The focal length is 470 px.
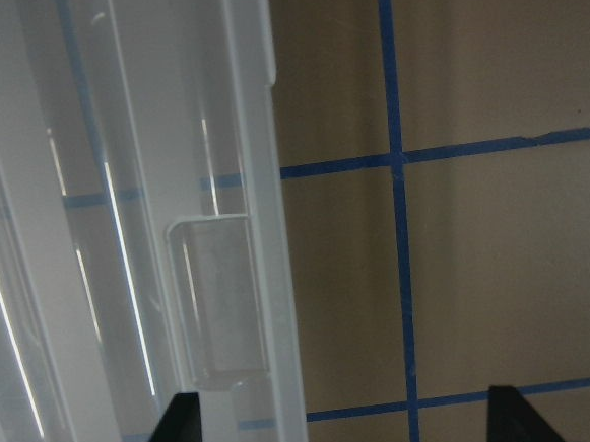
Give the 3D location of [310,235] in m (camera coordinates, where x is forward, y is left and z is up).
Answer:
(0.403, -0.013, -0.013)

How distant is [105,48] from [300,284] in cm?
24.4

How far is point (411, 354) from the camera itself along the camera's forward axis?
0.434 m

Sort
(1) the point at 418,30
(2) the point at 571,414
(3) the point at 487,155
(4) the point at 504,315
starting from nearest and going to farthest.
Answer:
(1) the point at 418,30
(3) the point at 487,155
(4) the point at 504,315
(2) the point at 571,414

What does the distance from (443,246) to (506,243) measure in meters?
0.055

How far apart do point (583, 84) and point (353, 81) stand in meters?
0.182

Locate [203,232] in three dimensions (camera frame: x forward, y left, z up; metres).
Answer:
(0.402, 0.077, -0.010)

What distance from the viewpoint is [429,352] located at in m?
0.433

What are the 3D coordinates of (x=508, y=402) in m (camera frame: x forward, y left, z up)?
(0.130, -0.060, -0.051)

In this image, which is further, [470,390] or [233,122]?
[470,390]

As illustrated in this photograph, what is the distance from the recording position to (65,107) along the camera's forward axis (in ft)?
1.228

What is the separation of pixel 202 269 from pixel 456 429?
0.293m

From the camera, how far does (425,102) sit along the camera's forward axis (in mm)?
374

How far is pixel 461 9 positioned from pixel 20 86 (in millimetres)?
341

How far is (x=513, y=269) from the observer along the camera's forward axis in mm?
411

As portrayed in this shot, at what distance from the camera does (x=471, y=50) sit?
363mm

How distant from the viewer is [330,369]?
43.8 centimetres

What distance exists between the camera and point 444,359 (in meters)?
0.435

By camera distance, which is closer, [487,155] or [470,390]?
[487,155]

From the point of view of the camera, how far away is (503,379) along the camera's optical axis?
44.1 centimetres

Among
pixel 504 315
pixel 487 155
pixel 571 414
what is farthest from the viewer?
pixel 571 414

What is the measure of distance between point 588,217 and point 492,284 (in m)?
0.098

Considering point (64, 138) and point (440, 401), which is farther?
point (440, 401)
